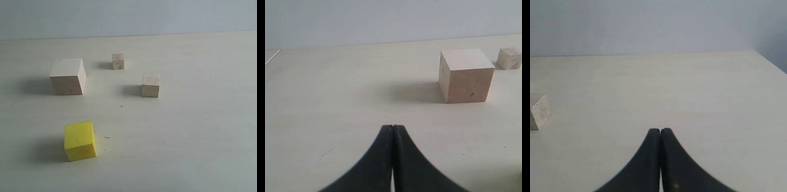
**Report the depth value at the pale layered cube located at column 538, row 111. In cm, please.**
~38 centimetres

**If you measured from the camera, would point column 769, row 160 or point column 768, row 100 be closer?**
Point column 769, row 160

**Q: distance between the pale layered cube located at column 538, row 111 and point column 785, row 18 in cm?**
~75 centimetres

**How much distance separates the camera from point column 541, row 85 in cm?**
~51 centimetres

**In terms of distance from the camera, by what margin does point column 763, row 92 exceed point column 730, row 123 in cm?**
~10 centimetres

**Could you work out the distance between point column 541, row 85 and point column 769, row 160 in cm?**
~53 centimetres

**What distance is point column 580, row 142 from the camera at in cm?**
~36 centimetres

